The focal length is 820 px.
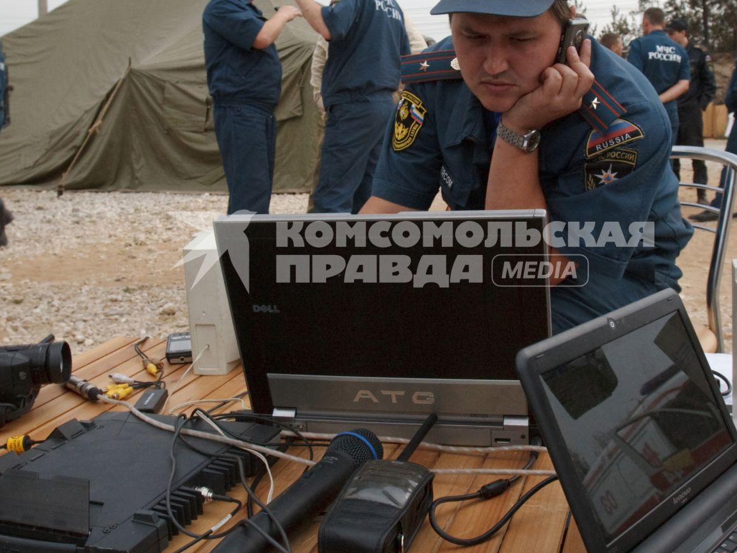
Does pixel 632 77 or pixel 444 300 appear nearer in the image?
pixel 444 300

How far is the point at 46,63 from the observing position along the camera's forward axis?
38.7 feet

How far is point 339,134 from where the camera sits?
15.2ft

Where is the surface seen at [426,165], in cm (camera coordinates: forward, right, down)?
(190, 13, -26)

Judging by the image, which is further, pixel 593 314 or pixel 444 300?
pixel 593 314

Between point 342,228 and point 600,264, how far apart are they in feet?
2.03

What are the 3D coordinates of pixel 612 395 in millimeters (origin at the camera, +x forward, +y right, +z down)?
(1029, 309, 150)

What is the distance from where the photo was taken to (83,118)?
10.9 metres

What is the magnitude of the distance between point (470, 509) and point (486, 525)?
0.05m

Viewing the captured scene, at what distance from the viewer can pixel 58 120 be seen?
11115 millimetres

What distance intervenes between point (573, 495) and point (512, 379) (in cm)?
34

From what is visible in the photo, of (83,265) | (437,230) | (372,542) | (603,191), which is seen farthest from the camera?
(83,265)

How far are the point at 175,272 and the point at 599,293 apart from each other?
467 centimetres

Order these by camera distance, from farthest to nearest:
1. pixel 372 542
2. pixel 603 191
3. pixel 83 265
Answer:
pixel 83 265 > pixel 603 191 > pixel 372 542

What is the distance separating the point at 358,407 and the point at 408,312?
0.22 m

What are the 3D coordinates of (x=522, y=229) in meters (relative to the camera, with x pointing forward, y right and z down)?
(1.10, 0.21, -0.06)

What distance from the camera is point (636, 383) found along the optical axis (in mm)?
1073

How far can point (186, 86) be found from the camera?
10.2 metres

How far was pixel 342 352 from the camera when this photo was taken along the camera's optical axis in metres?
1.31

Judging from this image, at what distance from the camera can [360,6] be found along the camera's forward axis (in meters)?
4.47

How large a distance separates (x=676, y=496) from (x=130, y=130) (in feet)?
34.9

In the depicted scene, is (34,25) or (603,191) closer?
(603,191)

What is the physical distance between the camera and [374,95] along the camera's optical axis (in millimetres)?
4633
